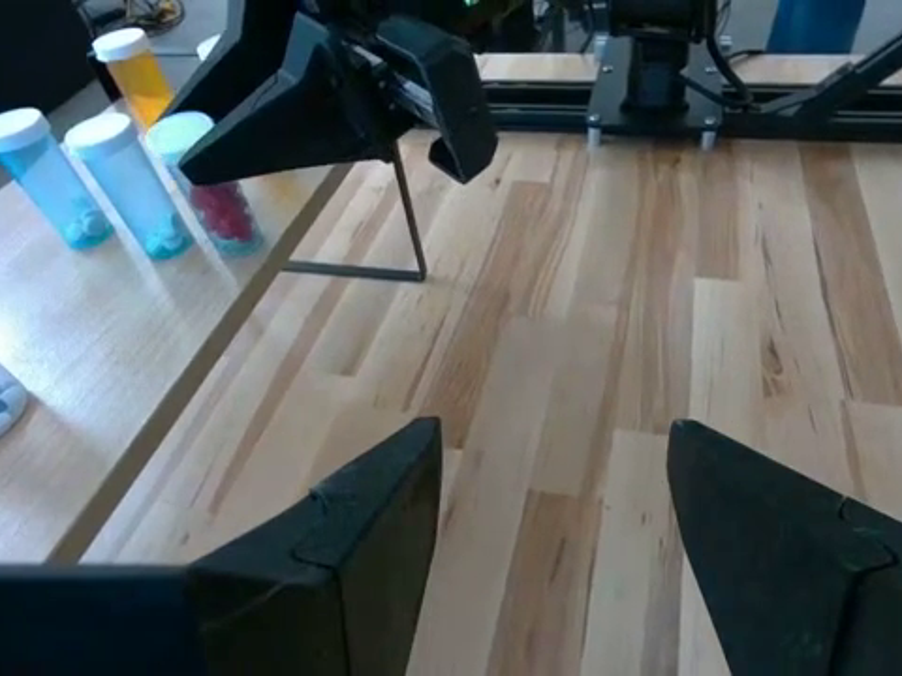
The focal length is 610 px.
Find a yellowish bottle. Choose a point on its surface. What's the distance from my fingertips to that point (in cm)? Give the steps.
Where the fingertips would meet: at (567, 449), depth ≈ 11.0 cm
Yellowish bottle: at (121, 47), depth ≈ 32.1 cm
Forward = object depth − fingertip depth = 32.1 − 11.0 = 21.1 cm
Right of the fingertips ≈ -21.8 cm
Down from the fingertips ≈ -17.6 cm
Total distance = √(forward² + right² + down²) = √(21.1² + (-21.8)² + (-17.6)²) = 35.1 cm
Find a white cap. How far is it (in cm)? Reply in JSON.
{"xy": [15, 128], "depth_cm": 26.2}
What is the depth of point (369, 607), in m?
0.064
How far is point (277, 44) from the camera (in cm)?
26.3
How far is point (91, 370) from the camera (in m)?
0.242
